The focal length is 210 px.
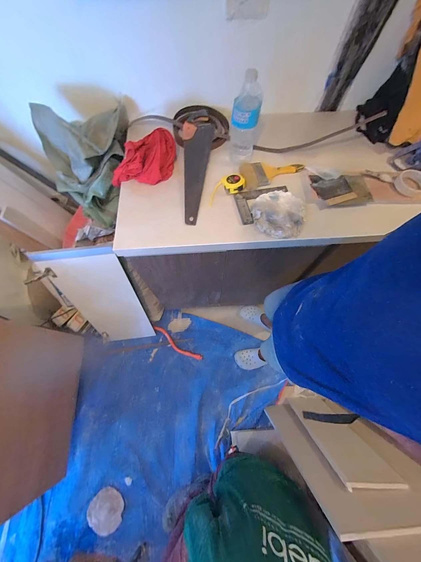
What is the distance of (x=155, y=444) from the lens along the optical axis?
119.9 centimetres

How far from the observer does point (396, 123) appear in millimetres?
763

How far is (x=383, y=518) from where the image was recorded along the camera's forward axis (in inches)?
23.44

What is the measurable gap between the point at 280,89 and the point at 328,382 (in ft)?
3.588

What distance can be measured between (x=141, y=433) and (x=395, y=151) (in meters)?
1.788

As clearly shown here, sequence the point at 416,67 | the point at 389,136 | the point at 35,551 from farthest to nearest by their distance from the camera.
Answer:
the point at 35,551 > the point at 389,136 > the point at 416,67

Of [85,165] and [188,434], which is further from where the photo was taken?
[188,434]

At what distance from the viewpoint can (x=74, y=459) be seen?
3.859 feet

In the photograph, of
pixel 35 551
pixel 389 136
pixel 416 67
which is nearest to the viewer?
pixel 416 67

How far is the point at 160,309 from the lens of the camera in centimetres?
135.4

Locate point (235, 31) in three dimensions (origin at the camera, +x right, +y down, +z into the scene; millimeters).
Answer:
(84, -847, 723)

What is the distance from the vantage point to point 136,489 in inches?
45.06

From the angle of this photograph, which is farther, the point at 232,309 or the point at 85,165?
the point at 232,309

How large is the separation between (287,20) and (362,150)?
1.696ft

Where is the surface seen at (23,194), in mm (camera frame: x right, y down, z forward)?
(-807, -374, 918)

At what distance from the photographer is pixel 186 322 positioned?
4.639 feet

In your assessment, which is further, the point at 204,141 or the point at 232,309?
the point at 232,309

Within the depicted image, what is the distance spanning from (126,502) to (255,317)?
122.6 centimetres

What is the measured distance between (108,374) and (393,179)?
1672mm

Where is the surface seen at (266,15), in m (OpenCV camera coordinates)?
(0.183, -0.870, 0.697)

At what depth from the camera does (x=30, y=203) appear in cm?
93.8

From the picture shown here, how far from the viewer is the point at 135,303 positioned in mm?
1226

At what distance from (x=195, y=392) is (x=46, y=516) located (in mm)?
983
